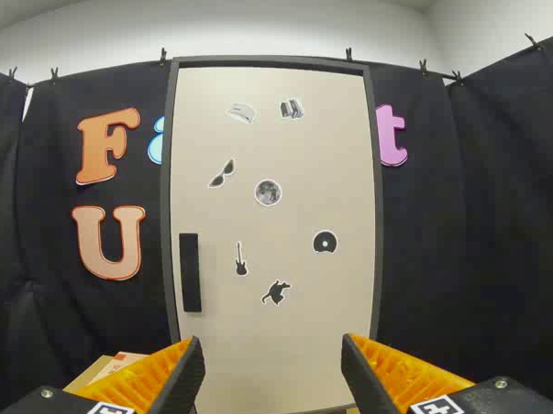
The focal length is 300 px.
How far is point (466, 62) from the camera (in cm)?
103.2
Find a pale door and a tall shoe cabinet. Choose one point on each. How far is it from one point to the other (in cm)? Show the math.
Pale door: pixel (306, 332), depth ≈ 47.5 cm
Tall shoe cabinet: pixel (274, 241), depth ≈ 46.5 cm
Gap across the image ≈ 19.2 cm
Depth gap = 47.5 - 46.5 = 1.0 cm
Total distance = √(gap across the image² + depth gap²) = √(19.2² + 1.0²) = 19.2 cm
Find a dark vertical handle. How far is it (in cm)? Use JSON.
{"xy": [190, 272], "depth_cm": 44.6}
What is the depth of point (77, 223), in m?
0.949
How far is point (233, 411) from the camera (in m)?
0.474
